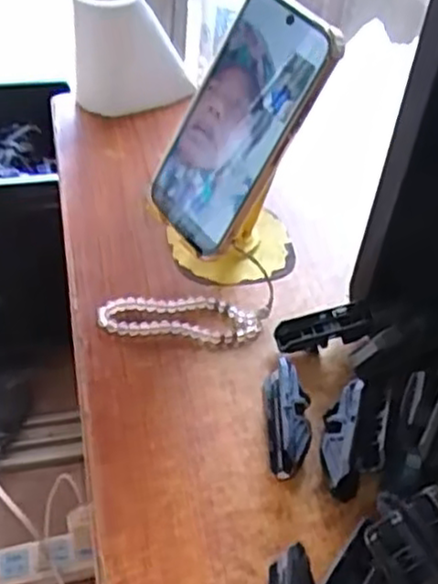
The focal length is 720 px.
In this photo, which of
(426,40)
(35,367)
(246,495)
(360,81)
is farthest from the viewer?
(35,367)

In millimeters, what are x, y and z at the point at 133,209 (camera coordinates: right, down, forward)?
(-67, -65, 574)

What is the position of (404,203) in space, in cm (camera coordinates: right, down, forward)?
(11.2, -5.3, 43.1)

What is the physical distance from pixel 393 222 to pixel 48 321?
2.557 ft

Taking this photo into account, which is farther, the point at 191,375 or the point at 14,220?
the point at 14,220

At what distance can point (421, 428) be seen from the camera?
0.40 metres

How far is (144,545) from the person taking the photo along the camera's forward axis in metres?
0.37

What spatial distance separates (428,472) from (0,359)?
34.51 inches

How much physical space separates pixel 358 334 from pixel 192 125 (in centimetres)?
17.5

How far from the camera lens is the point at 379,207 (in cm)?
43.3

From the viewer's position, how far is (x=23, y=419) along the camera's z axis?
1.11 m

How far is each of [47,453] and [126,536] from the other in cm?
73.0

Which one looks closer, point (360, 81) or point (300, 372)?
point (300, 372)

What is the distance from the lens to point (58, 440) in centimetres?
107.7

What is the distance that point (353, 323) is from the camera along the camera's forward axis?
463mm

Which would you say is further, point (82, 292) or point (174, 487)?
point (82, 292)

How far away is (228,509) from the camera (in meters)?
0.39

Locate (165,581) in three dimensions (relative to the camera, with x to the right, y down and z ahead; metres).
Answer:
(-0.025, 0.135, 0.357)

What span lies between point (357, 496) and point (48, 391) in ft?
2.70

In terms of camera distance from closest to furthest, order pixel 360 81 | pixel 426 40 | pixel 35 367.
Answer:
pixel 426 40 < pixel 360 81 < pixel 35 367

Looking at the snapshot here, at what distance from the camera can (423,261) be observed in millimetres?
477

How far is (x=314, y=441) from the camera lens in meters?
0.42

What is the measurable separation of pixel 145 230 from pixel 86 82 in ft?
0.73
